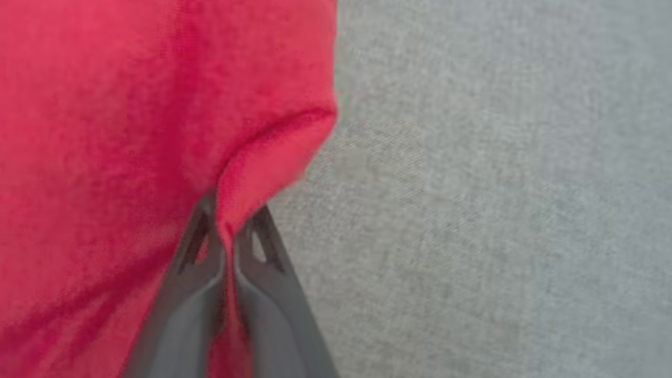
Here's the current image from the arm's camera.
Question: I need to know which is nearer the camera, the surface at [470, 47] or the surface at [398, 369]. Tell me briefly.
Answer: the surface at [398, 369]

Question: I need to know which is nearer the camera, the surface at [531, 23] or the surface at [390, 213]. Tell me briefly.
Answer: the surface at [390, 213]

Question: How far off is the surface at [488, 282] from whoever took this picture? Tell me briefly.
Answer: Roughly 0.148 m from the viewpoint.

